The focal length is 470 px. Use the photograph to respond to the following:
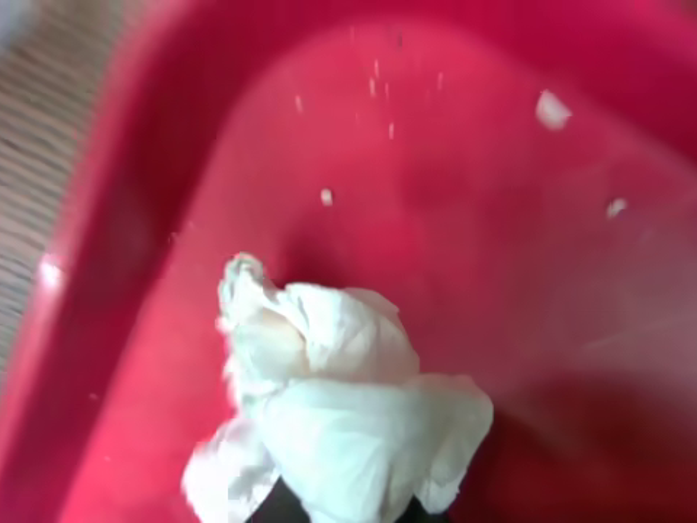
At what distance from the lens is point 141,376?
0.349ft

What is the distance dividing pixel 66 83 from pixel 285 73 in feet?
0.139

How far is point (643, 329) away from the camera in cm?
9.7

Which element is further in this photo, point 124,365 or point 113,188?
point 124,365

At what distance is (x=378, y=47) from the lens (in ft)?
0.272

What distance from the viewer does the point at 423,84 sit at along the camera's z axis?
84 mm

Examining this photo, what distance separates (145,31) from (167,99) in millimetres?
15

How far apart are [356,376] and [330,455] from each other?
0.045ft

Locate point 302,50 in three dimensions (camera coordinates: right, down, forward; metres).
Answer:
(-0.008, -0.037, 0.083)

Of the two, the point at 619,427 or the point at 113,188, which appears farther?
the point at 619,427

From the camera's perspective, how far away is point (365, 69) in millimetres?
84

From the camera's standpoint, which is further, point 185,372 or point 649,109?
point 185,372

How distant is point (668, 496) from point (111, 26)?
156 millimetres

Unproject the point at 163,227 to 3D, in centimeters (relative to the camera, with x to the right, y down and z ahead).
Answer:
(-3.6, -0.7, 9.3)

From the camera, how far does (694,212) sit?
90mm

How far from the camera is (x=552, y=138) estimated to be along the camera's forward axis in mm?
86

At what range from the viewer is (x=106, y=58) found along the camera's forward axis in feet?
0.286
